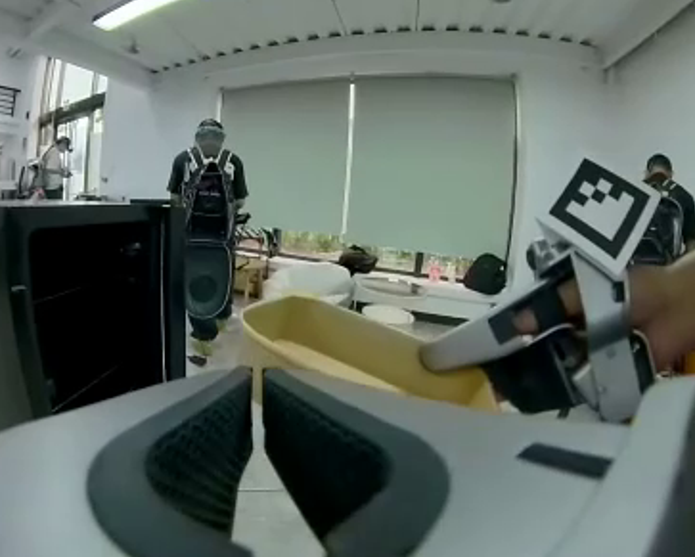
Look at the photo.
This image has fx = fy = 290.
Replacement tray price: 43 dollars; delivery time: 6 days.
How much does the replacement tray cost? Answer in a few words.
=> 43 dollars
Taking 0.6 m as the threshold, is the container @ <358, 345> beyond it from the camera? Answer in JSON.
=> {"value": false}
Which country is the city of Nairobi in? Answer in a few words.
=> Kenya
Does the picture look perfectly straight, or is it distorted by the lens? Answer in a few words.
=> Distorted, with a wide-angle curve
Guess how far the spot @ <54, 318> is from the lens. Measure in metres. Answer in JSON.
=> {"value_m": 0.36}
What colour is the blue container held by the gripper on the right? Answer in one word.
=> Yellow
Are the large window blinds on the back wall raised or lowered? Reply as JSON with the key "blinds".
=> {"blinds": "lowered"}
